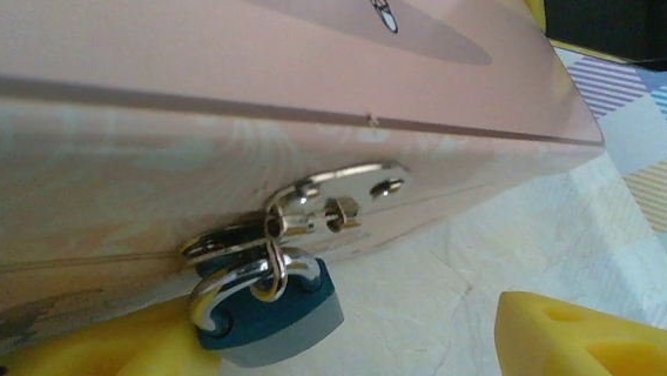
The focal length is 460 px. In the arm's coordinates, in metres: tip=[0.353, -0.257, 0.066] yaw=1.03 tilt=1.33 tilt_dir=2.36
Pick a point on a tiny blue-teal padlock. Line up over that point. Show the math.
Tiny blue-teal padlock: pixel (275, 311)
Spot straight below the gripper: (233, 371)
Gap right in the image ≈ -0.023 m (as if seen from straight overhead; perspective puts the point's pixel right of the landing spot)
Gap up in the image ≈ -0.007 m (as if seen from straight overhead; perspective puts the point's pixel above the landing spot)
Image right, in the arm's axes = (cos(yaw), sin(yaw)) = (cos(1.03), sin(1.03)) = (0.515, 0.857)
Image up, in the arm's axes = (-sin(yaw), cos(yaw)) = (-0.857, 0.515)
Move = gap right · image right + gap up · image up = -0.023 · (0.515, 0.857) + (-0.007) · (-0.857, 0.515) = (-0.006, -0.023) m
New position = tip + move = (0.353, -0.257) + (-0.006, -0.023) = (0.347, -0.280) m
Length of the move = √((-0.006)² + (-0.023)²) = 0.024 m
Lined up already (within 0.02 m)? 0.024 ≥ 0.02, so no
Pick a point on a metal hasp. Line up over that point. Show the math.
Metal hasp: pixel (339, 194)
Spot straight below the gripper: (233, 371)
Gap right in the image ≈ -0.027 m (as if seen from straight overhead; perspective puts the point's pixel right of the landing spot)
Gap up in the image ≈ 0.004 m
Image right, in the arm's axes = (cos(yaw), sin(yaw)) = (cos(1.03), sin(1.03)) = (0.515, 0.857)
Image up, in the arm's axes = (-sin(yaw), cos(yaw)) = (-0.857, 0.515)
Move = gap right · image right + gap up · image up = -0.027 · (0.515, 0.857) + 0.004 · (-0.857, 0.515) = (-0.017, -0.021) m
New position = tip + move = (0.353, -0.257) + (-0.017, -0.021) = (0.336, -0.278) m
Length of the move = √((-0.017)² + (-0.021)²) = 0.027 m
Lined up already (within 0.02 m)? 0.027 ≥ 0.02, so no
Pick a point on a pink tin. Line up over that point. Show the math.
Pink tin: pixel (222, 37)
Spot straight below the gripper: (233, 371)
Gap right in the image ≈ -0.055 m
Gap up in the image ≈ 0.001 m
Image right, in the arm's axes = (cos(yaw), sin(yaw)) = (cos(1.03), sin(1.03)) = (0.515, 0.857)
Image up, in the arm's axes = (-sin(yaw), cos(yaw)) = (-0.857, 0.515)
Move = gap right · image right + gap up · image up = -0.055 · (0.515, 0.857) + 0.001 · (-0.857, 0.515) = (-0.029, -0.047) m
New position = tip + move = (0.353, -0.257) + (-0.029, -0.047) = (0.324, -0.304) m
Length of the move = √((-0.029)² + (-0.047)²) = 0.055 m
Lined up already (within 0.02 m)? 0.055 ≥ 0.02, so no
